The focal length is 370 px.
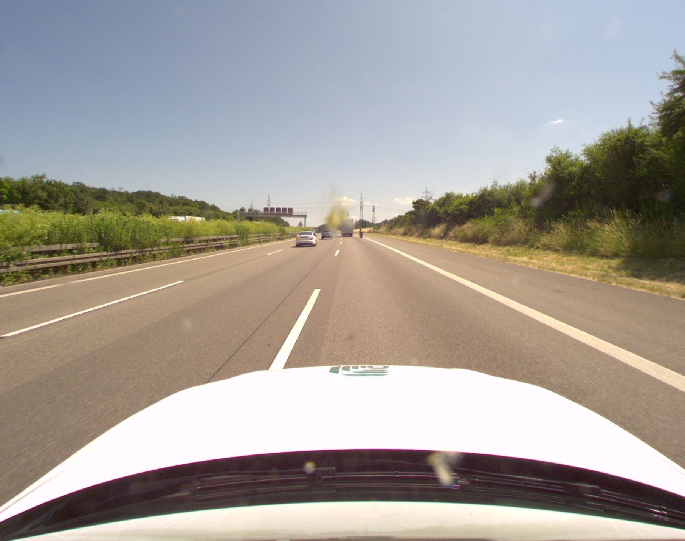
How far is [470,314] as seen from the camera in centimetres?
650

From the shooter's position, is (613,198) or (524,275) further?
(613,198)

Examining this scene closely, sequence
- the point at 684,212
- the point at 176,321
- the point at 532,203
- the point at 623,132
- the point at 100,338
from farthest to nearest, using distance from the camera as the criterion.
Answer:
the point at 532,203 > the point at 623,132 > the point at 684,212 > the point at 176,321 > the point at 100,338

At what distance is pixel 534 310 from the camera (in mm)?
6672

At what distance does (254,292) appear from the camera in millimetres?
9293

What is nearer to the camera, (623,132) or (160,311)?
(160,311)

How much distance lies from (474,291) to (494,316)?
2.27 m

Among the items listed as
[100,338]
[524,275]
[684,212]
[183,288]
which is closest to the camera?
[100,338]

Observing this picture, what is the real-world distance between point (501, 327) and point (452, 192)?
43.3m

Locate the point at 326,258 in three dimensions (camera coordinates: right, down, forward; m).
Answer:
(-0.81, -0.65, 19.15)

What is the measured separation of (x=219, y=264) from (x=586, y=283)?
1484cm

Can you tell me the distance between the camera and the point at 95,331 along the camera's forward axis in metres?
6.06

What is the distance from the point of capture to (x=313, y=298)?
326 inches

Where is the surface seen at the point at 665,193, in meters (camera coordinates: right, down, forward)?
(13.75, -3.22, 14.86)

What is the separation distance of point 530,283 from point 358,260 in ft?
31.8

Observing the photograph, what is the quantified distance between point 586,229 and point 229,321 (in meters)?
16.8

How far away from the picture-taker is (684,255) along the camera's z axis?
10.9 metres

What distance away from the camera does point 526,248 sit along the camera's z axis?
20.2 meters

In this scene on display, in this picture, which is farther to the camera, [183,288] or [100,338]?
[183,288]

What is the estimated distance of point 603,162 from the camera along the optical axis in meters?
18.0

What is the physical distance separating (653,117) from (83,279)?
20260mm

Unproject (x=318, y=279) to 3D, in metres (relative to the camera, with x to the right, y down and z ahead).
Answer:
(-0.73, 0.24, 11.38)

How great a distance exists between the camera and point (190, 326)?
20.3ft
